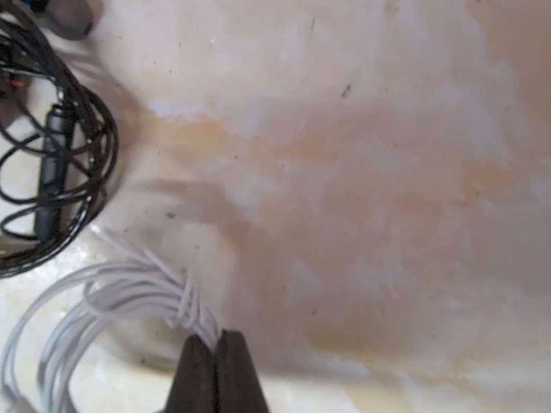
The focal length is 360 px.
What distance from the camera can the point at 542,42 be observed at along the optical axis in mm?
116

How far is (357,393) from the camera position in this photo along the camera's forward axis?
134 millimetres

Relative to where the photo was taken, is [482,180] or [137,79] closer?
[137,79]

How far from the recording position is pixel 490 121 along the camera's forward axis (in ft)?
0.391

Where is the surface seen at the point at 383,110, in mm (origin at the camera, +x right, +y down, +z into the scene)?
(31, -28, 113)

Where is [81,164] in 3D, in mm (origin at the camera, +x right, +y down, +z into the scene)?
(-55, -11, 92)

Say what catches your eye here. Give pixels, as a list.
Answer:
- white wired earphones (118, 292)

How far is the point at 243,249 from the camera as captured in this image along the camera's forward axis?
0.378 ft

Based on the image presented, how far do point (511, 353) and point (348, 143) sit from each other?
8.6cm

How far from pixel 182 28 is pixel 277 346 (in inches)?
3.87

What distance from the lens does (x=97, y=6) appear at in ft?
0.295

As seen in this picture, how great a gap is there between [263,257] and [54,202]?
6.4 cm

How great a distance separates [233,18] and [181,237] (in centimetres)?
6.4

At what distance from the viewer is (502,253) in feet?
0.428

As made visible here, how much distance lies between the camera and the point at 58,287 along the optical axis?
4.06 inches

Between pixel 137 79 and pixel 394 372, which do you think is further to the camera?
pixel 394 372

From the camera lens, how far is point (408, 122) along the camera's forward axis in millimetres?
115

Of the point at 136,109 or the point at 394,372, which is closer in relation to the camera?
the point at 136,109
